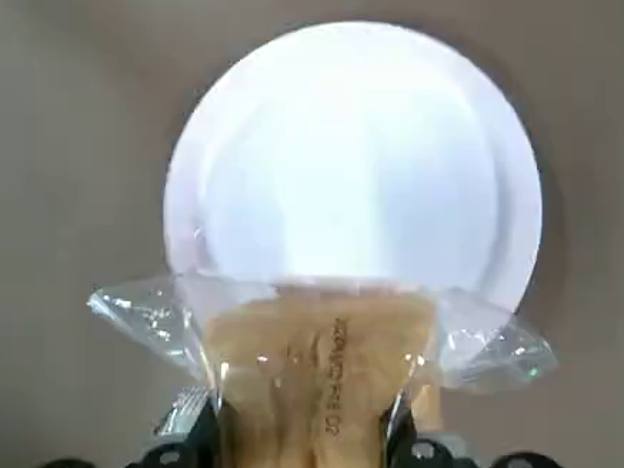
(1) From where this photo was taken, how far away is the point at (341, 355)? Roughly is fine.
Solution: 14 cm.
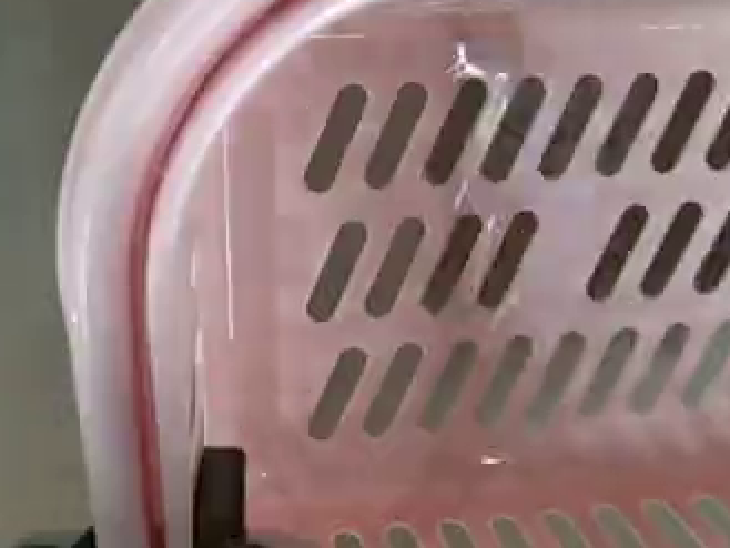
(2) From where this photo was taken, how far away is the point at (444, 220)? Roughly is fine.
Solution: 30 cm.
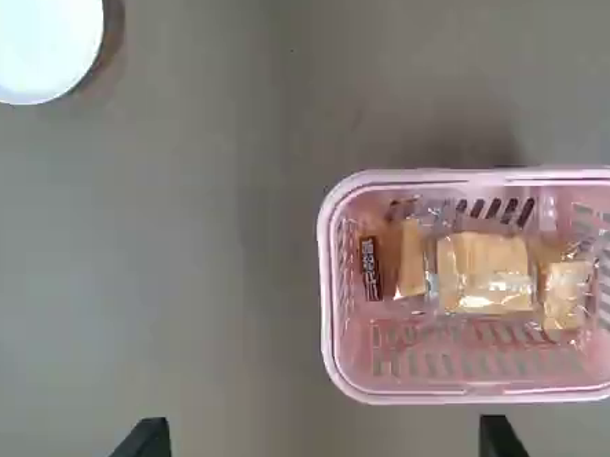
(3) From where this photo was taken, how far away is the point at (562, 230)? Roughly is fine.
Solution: 52 cm.
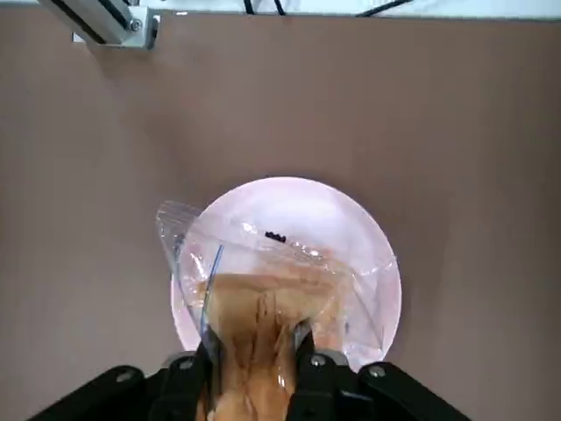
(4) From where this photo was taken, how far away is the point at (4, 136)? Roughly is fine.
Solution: 33 cm.
